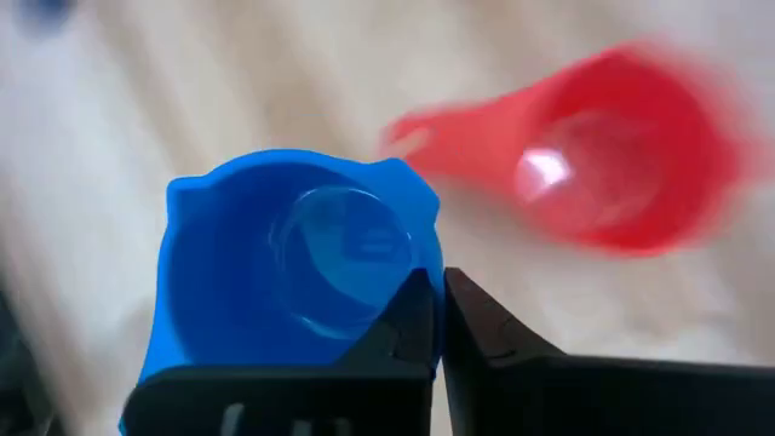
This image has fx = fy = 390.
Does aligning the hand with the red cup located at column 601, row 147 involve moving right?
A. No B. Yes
B. Yes
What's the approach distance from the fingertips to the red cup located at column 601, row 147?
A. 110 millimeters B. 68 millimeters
A. 110 millimeters
